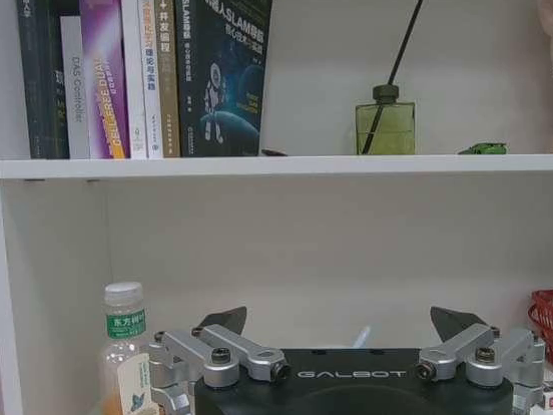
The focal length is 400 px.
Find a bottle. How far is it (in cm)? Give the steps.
Location: (394, 137)
Opposite edges: (355, 120), (414, 119)
Apparent size = sqrt((414 - 355)^2 + (120 - 119)^2) = 59 px
True size: about 8.7 cm
Distance from the camera = focal length * true size / apparent size = 400 * 8.7 / 59 = 59.0 cm
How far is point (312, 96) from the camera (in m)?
0.644
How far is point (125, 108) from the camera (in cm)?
45.2
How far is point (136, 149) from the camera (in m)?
0.456
